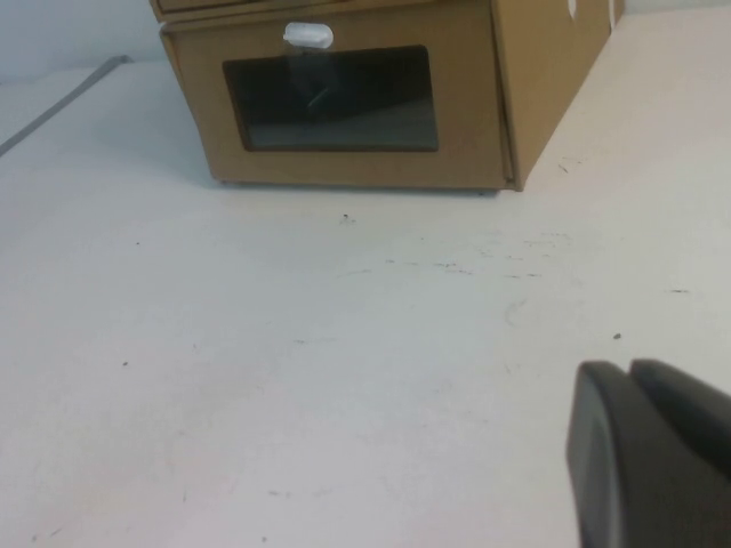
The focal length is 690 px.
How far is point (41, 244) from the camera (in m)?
0.62
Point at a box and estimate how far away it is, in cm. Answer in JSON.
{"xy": [423, 94], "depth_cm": 46.7}
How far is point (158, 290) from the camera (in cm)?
50.6
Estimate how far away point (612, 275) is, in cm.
39.1
